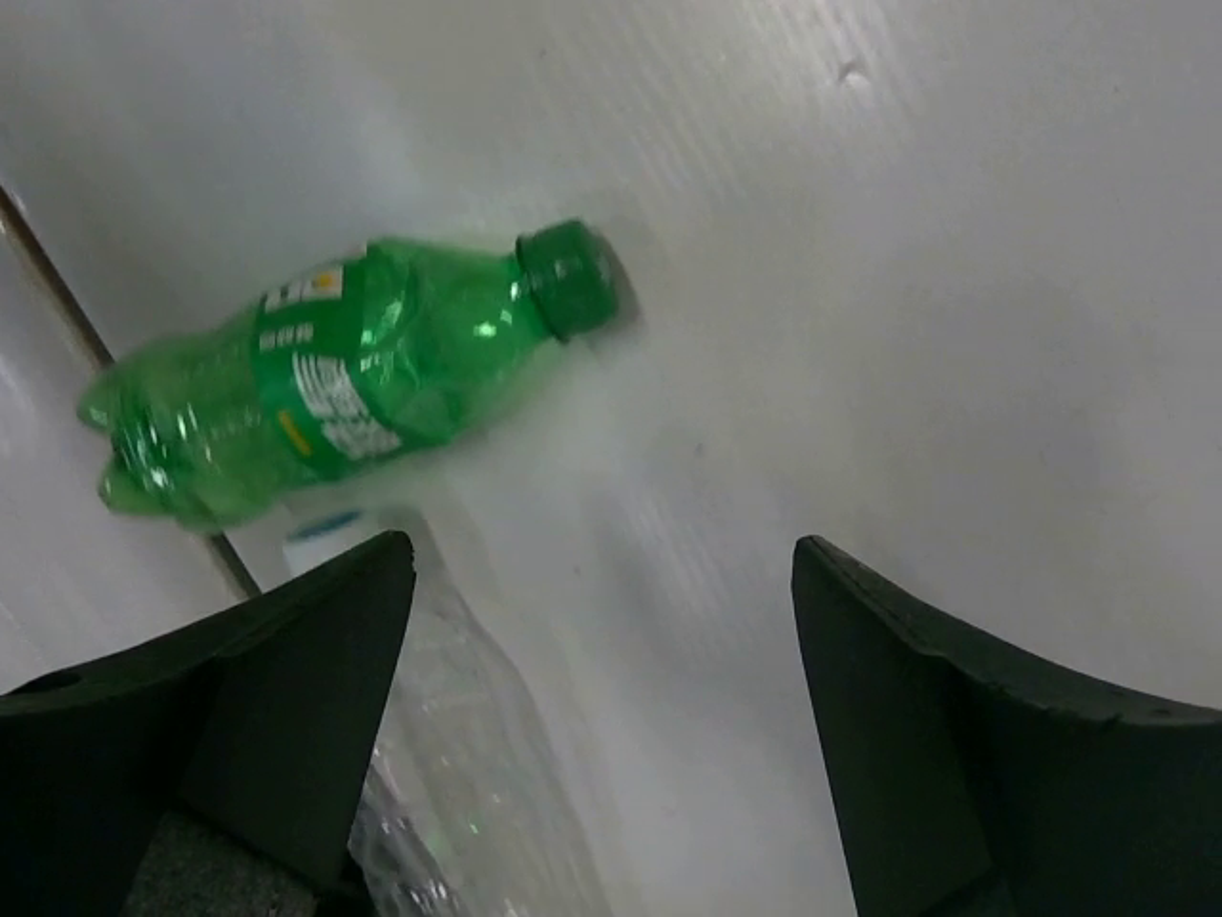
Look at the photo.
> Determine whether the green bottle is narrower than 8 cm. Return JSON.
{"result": true}
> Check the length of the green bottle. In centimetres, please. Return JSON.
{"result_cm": 15.4}
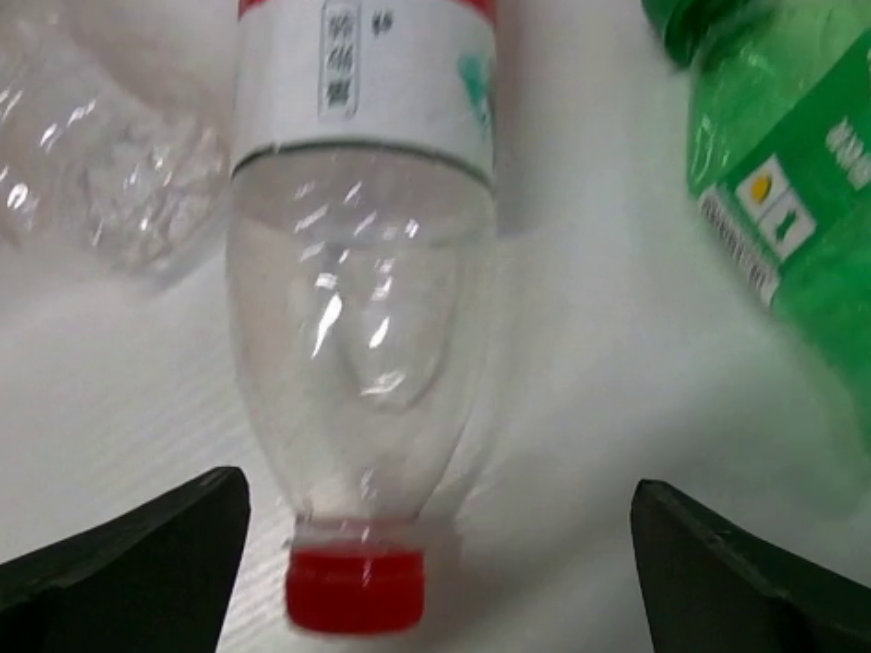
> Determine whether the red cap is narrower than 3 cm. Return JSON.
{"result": true}
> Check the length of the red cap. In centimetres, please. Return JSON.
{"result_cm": 3.0}
